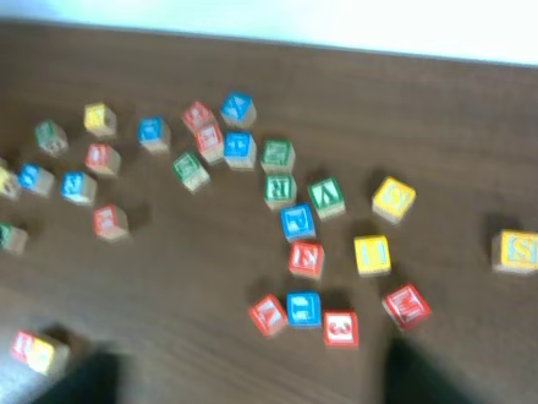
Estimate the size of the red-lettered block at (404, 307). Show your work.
True size ≈ 3.3 cm
Edges: (392, 316), (421, 297)
Apparent size = √((421 − 392)² + (316 − 297)²) = 35 px
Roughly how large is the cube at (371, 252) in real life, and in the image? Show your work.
True size ≈ 3.6 cm
Edges: (370, 237), (374, 273)
Apparent size = √((374 − 370)² + (273 − 237)²) = 36 px
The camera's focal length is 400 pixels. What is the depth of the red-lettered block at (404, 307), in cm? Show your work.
Depth = focal length × true size / apparent size = 400 × 3.3 / 35 = 37.7 cm
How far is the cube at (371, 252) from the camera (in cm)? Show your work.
Depth = focal length × true size / apparent size = 400 × 3.6 / 36 = 40.0 cm
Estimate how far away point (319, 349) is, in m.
0.41
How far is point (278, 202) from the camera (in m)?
0.43
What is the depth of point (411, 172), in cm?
42.8
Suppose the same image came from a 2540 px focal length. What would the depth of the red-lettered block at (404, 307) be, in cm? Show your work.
Depth = focal length × true size / apparent size = 2540 × 3.3 / 35 = 239.5 cm
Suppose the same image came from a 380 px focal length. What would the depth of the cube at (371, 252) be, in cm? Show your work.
Depth = focal length × true size / apparent size = 380 × 3.6 / 36 = 38.0 cm
